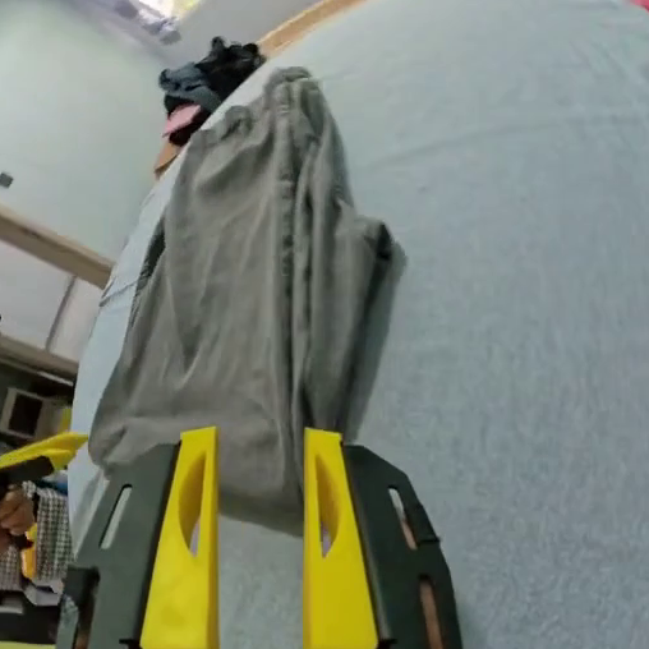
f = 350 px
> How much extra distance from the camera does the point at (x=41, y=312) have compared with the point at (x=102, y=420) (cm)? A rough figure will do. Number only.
295
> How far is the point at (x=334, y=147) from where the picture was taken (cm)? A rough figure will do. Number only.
53
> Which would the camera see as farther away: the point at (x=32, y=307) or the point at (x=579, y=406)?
point at (x=32, y=307)
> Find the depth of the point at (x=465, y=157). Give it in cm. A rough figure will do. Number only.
40
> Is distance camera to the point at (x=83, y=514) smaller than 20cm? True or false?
False.
